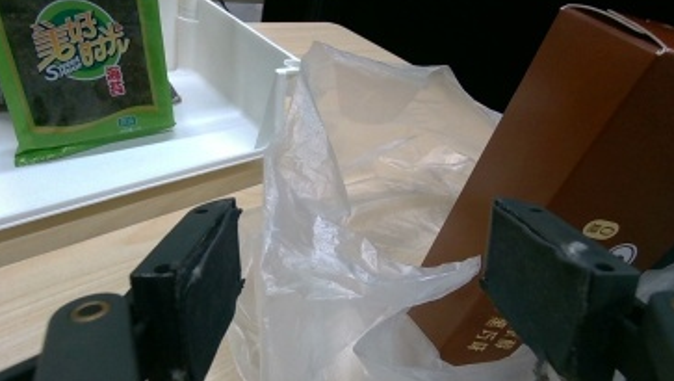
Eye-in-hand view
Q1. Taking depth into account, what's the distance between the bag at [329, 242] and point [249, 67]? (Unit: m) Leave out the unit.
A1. 0.251

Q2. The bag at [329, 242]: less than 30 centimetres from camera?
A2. Yes

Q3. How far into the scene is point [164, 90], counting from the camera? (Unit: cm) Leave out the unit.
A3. 31.2

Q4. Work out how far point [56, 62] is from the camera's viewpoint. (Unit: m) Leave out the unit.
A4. 0.258

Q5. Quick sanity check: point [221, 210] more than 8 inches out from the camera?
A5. No

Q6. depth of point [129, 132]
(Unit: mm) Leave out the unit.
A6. 307

